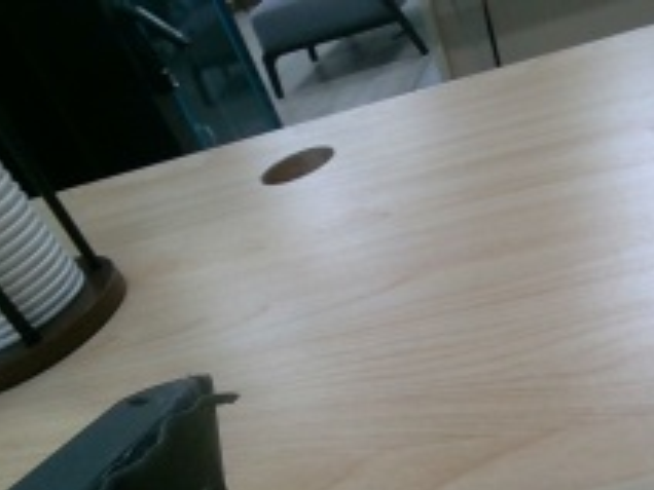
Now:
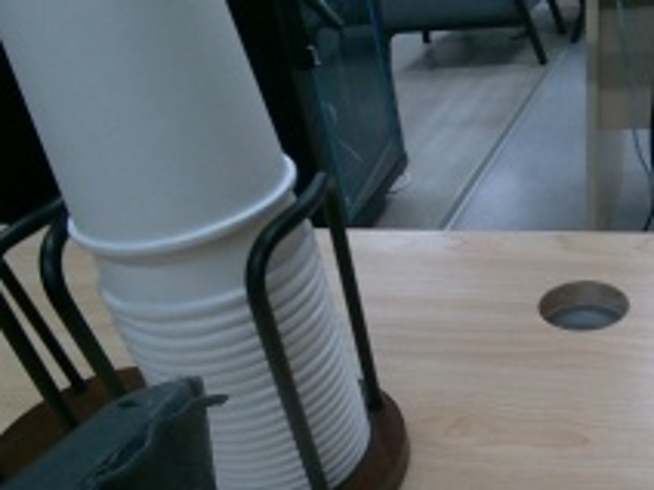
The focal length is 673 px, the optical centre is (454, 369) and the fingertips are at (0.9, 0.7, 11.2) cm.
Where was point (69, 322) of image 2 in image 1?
out of view
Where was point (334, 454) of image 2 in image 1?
[32, 295]
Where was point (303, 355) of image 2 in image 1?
out of view
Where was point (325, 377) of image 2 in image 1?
out of view
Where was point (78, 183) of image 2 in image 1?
out of view
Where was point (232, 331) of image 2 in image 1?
out of view
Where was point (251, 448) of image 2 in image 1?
out of view
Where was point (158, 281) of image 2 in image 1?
out of view
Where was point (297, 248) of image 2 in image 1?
out of view
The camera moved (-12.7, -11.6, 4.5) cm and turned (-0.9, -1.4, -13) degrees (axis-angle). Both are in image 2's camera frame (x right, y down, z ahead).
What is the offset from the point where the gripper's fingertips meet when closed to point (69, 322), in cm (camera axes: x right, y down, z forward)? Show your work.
Match in image 1: out of view, so can't triangulate
Depth ≈ 21.7 cm
Right of the camera = (x - centre x) · depth / focal length = (69 - 454) · 21.7 / 673 = -12.4 cm
Down from the camera = (y - centre y) · depth / focal length = (322 - 369) · 21.7 / 673 = -1.5 cm
Offset = (right, down, depth) - fingertips = (-12.4, -1.5, 21.7) - (0.9, 0.7, 11.2) = (-13.3, -2.2, 10.5) cm
Would closing now pinch that exact spot? no
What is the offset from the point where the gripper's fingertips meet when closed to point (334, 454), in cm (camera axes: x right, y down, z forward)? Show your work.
Match in image 1: (32, 295)
Lens distortion: small
Corrected for the turn = (32, 295) rotated by (0.9, 1.4, 13) degrees = (81, 195)
Shift in y = 195 - 454 = -259 px
Pixels from centre = 195 - 369 = -174 px
Depth = (focal length · move down - pixels from centre · move ahead) / shift = (673 · (-11.6) - (-174) · 4.5) / (-259) = (-7806.8 - (-783)) / (-259) = -7023.8 / (-259) = 27.1 cm
Right of the camera = (x - centre x) · depth / focal length = (334 - 454) · 27.1 / 673 = -4.8 cm
Down from the camera = (y - centre y) · depth / focal length = (454 - 369) · 27.1 / 673 = 3.4 cm
Offset = (right, down, depth) - fingertips = (-4.8, 3.4, 27.1) - (0.9, 0.7, 11.2) = (-5.7, 2.7, 15.9) cm
Would closing now pinch that exact spot? no
